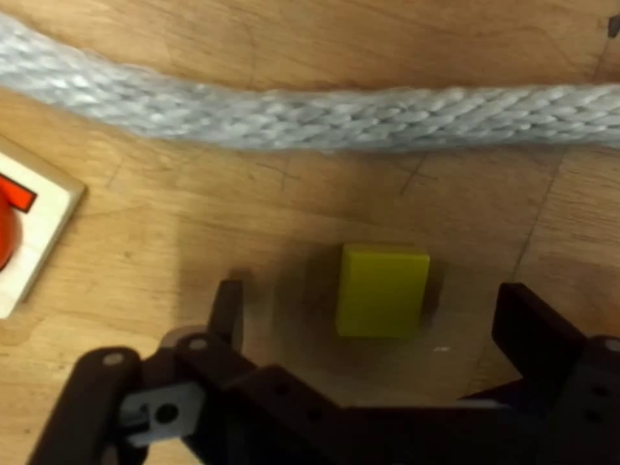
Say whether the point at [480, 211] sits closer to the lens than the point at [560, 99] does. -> No
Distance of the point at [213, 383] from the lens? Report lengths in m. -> 0.099 m
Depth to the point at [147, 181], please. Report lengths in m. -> 0.150 m
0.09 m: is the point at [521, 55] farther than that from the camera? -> Yes
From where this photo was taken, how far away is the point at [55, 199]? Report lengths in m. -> 0.138 m
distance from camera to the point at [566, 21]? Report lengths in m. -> 0.144 m
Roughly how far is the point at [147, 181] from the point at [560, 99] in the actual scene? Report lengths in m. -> 0.125 m
